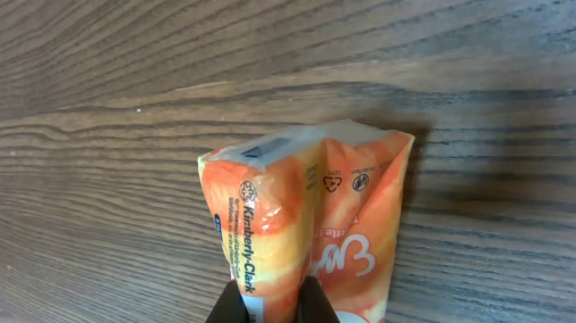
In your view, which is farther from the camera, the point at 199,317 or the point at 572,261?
the point at 199,317

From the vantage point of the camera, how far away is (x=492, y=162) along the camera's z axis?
0.11m

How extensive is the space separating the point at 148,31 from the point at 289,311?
5.82 inches

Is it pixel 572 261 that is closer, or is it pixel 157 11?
pixel 572 261

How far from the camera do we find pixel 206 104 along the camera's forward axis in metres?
0.16

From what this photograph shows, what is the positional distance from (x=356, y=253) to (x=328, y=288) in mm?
12

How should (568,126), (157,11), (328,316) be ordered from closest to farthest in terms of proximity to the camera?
(328,316)
(568,126)
(157,11)

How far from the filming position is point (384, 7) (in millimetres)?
119

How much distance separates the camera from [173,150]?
0.17 meters

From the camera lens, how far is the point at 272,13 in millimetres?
137

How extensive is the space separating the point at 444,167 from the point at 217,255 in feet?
0.34

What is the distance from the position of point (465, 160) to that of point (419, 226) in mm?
25

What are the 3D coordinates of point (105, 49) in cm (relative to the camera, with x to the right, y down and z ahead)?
(-9.5, -5.9, 18.7)

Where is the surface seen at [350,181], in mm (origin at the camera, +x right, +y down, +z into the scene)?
(14, 5, 87)

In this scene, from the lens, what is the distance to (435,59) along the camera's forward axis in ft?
0.37

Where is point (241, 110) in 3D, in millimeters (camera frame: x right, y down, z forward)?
(-19, -21, 150)

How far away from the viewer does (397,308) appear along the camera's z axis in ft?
0.43

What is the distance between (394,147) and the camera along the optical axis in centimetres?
9.6

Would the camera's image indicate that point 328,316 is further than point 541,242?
No

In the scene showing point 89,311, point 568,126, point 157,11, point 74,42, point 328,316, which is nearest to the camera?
point 328,316

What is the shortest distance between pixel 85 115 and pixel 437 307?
7.75 inches

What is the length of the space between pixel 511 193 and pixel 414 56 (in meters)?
0.05

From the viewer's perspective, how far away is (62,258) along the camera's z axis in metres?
0.24
